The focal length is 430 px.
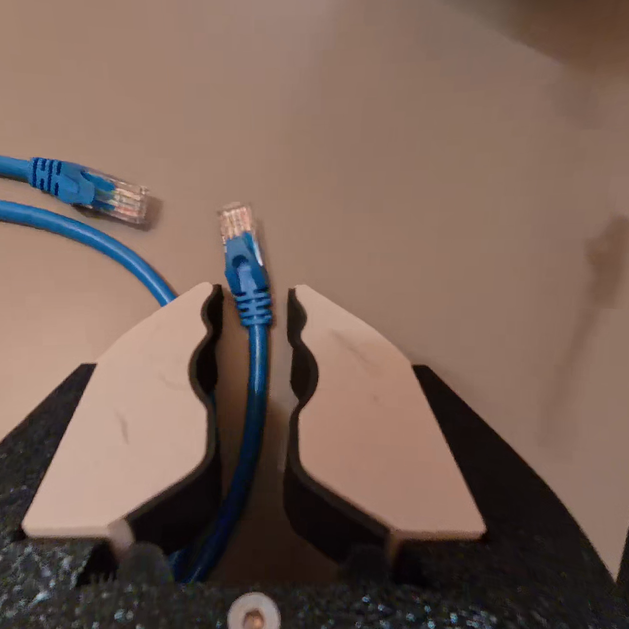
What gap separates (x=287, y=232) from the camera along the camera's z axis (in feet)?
0.503

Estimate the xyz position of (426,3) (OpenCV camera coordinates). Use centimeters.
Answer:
(4.3, -12.5, 18.6)

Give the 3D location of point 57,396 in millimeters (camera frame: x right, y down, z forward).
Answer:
(-51, 16, 78)

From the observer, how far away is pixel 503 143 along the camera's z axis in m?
0.181

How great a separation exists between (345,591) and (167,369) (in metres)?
0.055

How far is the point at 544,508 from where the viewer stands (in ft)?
0.229

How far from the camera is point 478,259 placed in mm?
168

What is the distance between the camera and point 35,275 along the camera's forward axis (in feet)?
0.427

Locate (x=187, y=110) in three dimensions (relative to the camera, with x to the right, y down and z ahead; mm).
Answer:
(-47, -74, 154)

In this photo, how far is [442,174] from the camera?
0.564 feet

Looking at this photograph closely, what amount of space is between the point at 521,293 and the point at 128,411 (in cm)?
14.5

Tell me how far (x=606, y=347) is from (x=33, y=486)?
0.609 feet

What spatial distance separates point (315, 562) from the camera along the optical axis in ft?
0.438

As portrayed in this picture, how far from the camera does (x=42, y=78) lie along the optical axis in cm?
14.3

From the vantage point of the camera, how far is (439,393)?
0.090 metres
